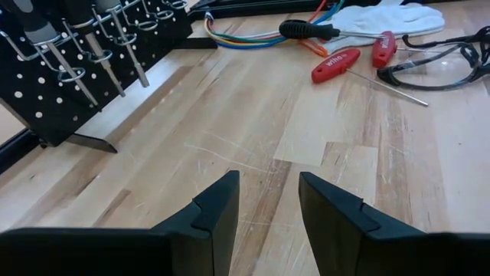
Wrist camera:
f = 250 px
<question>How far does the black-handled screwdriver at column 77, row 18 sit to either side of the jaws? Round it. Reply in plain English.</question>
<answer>The off-center distance of the black-handled screwdriver at column 77, row 18 from the gripper centerline is 18 centimeters to the left.</answer>
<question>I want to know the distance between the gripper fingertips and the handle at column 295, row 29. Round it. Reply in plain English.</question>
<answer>From the end effector fingertips to the handle at column 295, row 29 it is 33 centimeters.</answer>
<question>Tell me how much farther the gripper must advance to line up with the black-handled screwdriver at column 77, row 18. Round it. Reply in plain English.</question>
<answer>In the pointing direction, the distance still to close between the jaws and the black-handled screwdriver at column 77, row 18 is 17 centimeters.</answer>
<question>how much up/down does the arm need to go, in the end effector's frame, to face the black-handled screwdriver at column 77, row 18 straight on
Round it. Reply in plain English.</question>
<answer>In the tool frame, the up-or-down offset from the tool line to the black-handled screwdriver at column 77, row 18 is 9 centimeters up.</answer>
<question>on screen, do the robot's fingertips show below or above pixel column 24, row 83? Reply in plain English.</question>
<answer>The robot's fingertips appear below pixel column 24, row 83 in the picture.</answer>
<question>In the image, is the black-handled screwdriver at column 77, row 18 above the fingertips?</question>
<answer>Yes.</answer>
